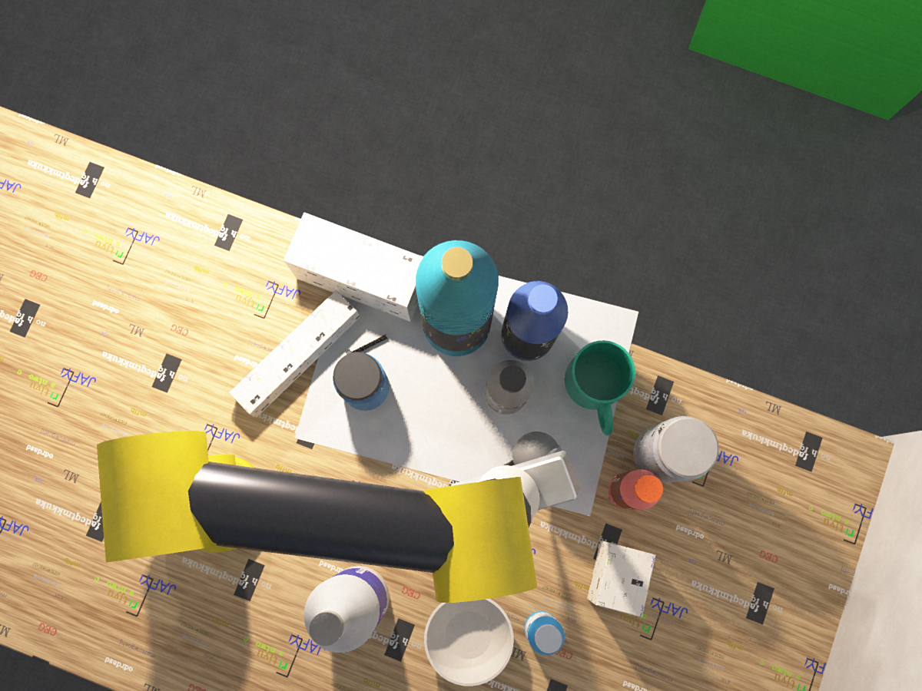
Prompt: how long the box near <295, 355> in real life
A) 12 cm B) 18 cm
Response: B

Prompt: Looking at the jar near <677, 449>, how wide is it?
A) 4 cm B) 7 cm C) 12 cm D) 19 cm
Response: B

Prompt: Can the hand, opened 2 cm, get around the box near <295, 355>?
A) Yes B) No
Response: B

